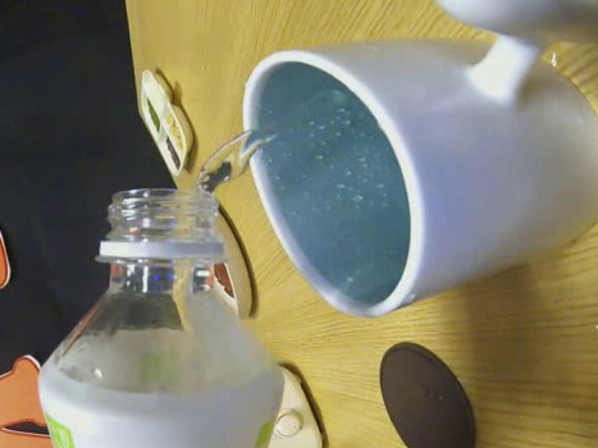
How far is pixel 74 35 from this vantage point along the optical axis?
2.749 feet

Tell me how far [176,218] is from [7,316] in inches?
27.08

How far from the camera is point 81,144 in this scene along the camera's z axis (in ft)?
2.410

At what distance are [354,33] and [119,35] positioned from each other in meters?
0.851

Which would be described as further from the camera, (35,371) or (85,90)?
(85,90)

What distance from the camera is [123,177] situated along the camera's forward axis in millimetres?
728

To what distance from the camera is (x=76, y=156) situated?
72.1 centimetres

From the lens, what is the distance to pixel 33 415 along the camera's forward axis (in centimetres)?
51.5

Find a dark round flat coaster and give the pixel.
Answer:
(427, 407)

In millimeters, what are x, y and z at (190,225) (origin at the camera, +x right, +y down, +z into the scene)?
(-24, 0, 91)

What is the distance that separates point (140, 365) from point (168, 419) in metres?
0.014

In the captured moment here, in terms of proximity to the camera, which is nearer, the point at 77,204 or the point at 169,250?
the point at 169,250

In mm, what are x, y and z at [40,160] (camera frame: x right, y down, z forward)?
(-478, -169, 700)

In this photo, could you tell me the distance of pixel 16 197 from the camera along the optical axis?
659 mm

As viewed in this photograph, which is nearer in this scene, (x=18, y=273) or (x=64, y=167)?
(x=18, y=273)

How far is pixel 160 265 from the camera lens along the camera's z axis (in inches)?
3.40

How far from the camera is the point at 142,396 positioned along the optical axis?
0.224ft

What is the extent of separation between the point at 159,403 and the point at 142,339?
17 mm

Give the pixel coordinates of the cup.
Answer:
[430, 168]
